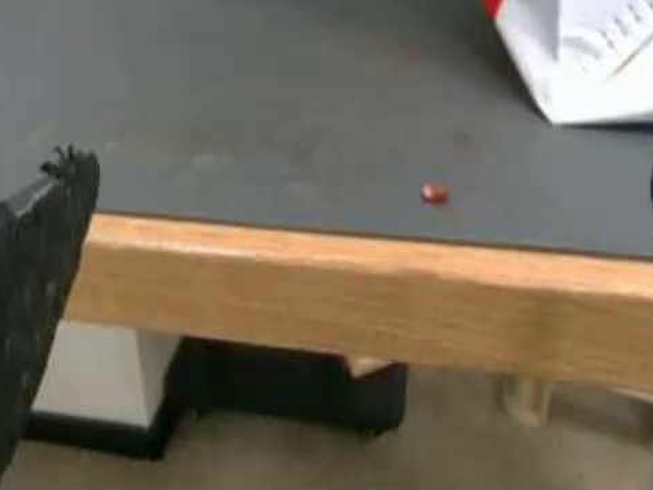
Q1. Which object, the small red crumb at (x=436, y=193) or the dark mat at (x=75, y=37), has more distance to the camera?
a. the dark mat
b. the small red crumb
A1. a

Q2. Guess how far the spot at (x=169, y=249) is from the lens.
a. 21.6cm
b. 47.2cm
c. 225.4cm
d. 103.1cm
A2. a

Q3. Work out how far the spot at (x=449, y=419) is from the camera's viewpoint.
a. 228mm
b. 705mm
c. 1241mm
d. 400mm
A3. c

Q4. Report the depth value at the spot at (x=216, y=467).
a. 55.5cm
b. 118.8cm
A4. b

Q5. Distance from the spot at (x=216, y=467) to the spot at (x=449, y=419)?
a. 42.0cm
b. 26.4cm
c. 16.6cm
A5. a

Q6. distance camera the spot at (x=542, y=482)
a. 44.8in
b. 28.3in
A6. a

